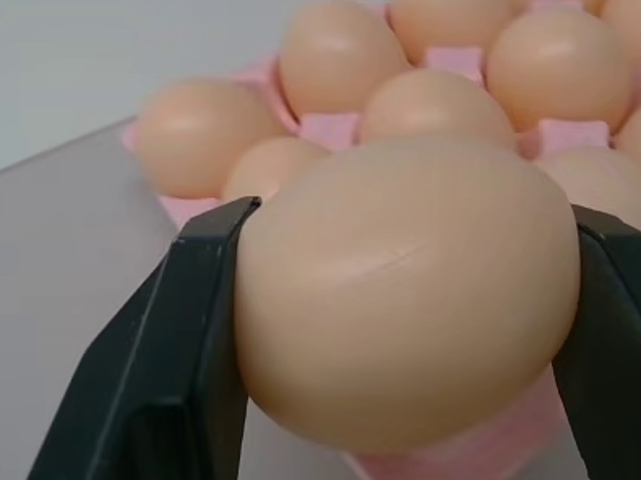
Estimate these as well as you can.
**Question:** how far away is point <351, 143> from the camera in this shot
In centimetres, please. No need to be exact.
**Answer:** about 16 cm

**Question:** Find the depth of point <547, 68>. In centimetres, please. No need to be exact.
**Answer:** about 17 cm

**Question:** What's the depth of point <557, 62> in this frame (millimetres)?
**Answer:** about 166 mm

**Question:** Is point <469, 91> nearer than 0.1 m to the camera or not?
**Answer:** no

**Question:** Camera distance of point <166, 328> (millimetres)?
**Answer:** about 69 mm

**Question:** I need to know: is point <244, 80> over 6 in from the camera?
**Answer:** yes

